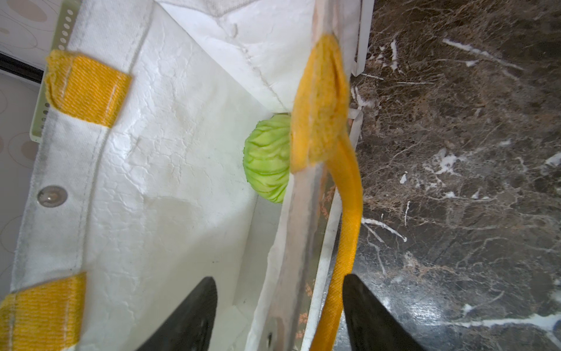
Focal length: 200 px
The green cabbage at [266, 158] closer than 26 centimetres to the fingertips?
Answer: yes
